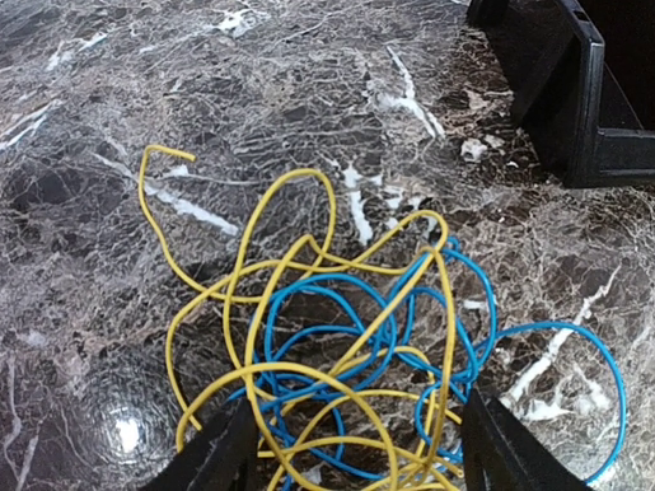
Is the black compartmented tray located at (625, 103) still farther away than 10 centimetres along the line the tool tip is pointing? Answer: Yes.
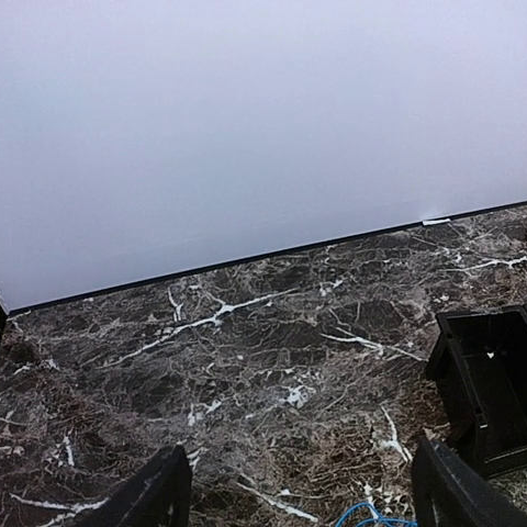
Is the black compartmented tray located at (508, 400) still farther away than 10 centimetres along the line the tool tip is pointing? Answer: Yes.
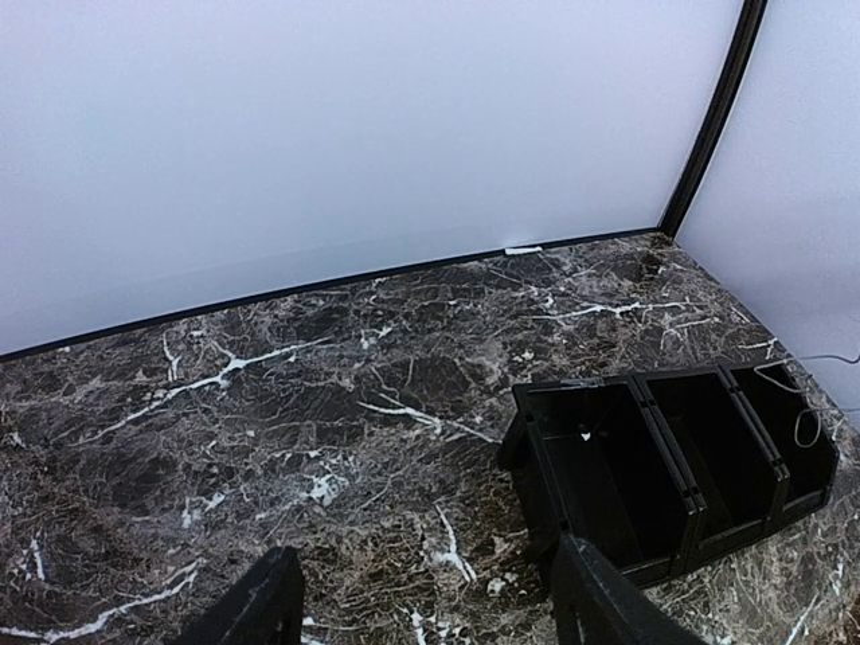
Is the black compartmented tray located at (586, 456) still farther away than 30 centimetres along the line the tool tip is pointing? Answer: No.
